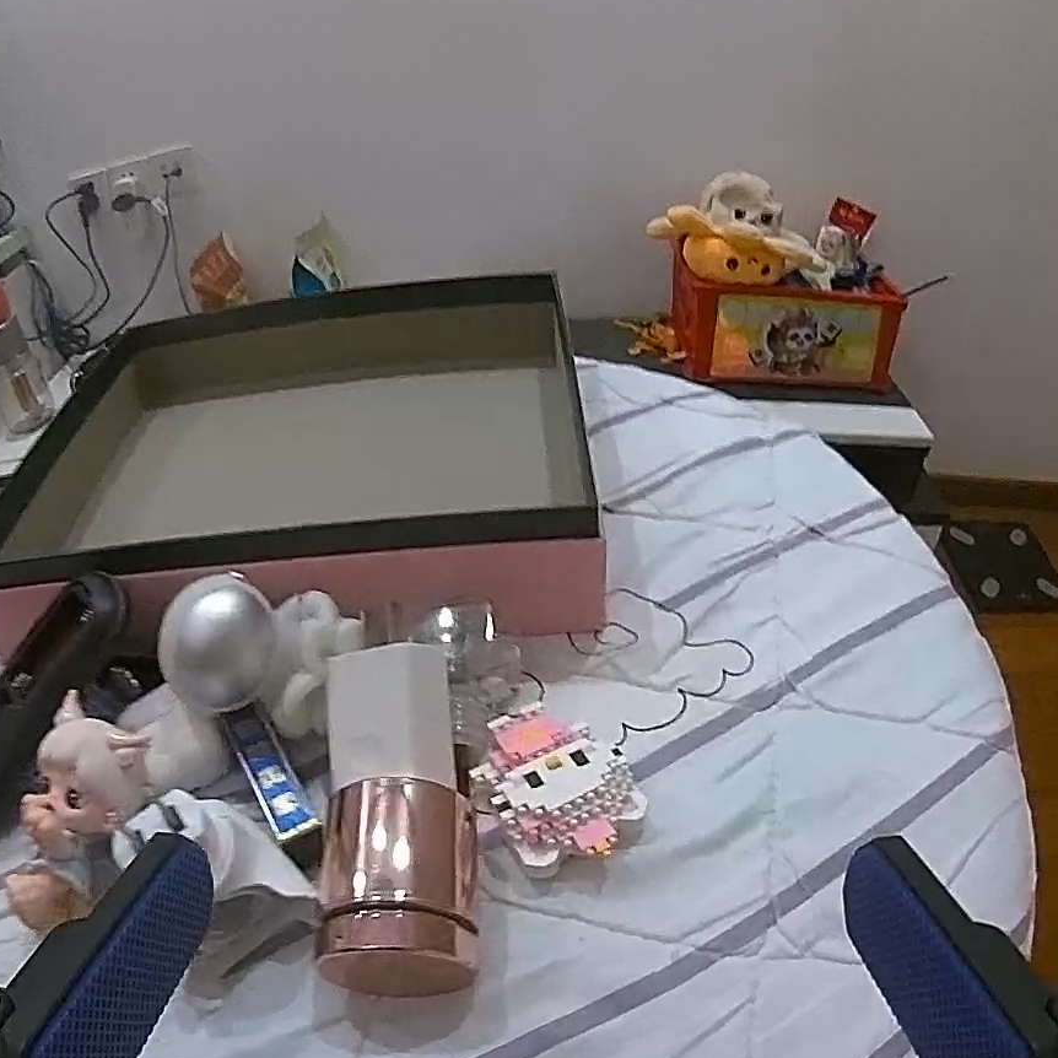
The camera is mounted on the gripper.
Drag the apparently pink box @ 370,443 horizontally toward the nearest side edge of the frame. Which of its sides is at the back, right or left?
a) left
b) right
b) right
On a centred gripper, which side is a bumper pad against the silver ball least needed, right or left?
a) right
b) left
a) right
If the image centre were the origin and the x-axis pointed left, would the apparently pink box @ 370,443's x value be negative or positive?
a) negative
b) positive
b) positive
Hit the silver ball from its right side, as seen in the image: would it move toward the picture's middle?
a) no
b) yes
a) no
